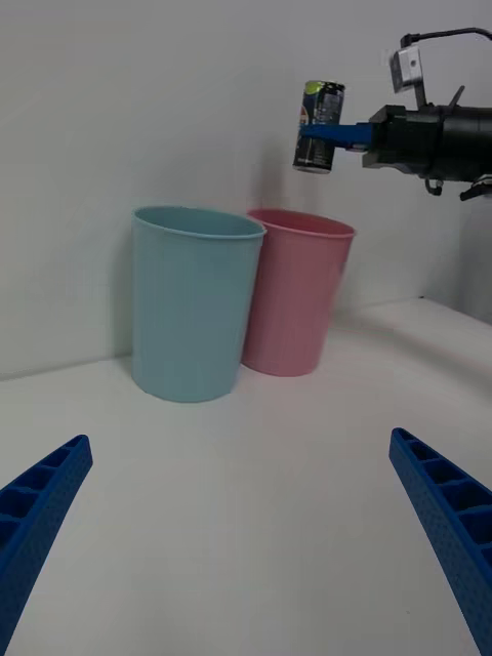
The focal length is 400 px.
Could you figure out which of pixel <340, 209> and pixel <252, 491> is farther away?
pixel <340, 209>
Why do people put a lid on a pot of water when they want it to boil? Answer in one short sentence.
The lid keeps heat in, so the water boils sooner.
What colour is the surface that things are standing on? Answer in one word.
White
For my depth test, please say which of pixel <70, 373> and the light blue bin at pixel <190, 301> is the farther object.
pixel <70, 373>
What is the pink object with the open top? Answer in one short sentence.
It is a plastic bin.
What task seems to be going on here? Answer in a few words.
Putting a can into a bin
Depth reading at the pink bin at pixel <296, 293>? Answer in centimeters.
52.8 cm
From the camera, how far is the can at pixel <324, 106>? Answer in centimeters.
48.2 cm
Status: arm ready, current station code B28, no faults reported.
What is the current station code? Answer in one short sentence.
The current station code is B28.
